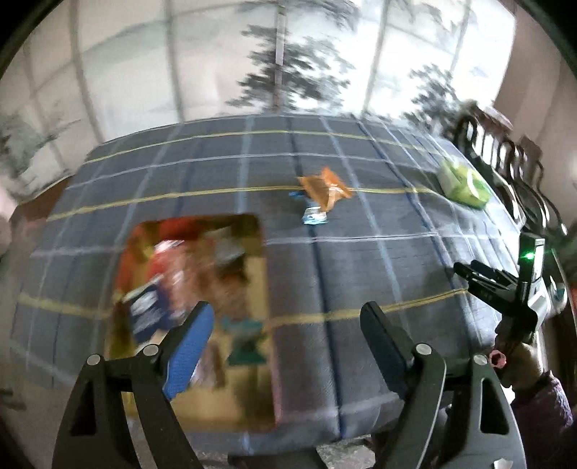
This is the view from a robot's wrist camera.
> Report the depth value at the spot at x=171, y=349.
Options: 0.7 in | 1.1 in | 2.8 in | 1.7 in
2.8 in
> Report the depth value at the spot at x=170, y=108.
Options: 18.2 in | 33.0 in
33.0 in
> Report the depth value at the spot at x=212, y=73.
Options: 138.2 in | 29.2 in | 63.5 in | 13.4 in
29.2 in
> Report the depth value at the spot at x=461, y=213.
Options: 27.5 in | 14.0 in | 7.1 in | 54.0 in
14.0 in
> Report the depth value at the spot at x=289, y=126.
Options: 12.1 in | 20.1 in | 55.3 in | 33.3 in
20.1 in
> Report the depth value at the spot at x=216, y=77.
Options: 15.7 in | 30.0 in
30.0 in
